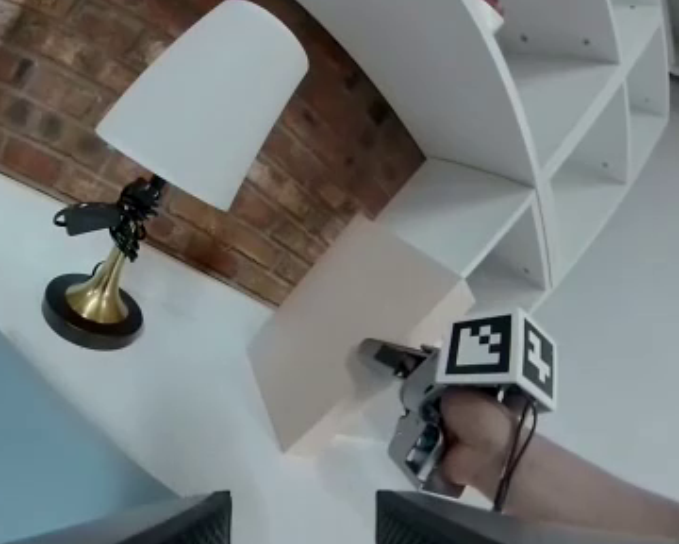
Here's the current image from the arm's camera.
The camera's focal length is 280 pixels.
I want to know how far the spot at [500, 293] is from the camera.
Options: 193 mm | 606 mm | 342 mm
606 mm
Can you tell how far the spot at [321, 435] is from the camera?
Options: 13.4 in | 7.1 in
13.4 in
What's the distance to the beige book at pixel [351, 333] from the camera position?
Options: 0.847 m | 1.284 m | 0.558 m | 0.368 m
0.368 m
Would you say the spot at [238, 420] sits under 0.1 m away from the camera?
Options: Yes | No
No
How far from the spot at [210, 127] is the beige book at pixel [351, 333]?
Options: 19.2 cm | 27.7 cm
27.7 cm
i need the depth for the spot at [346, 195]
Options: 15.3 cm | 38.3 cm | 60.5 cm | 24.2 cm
60.5 cm
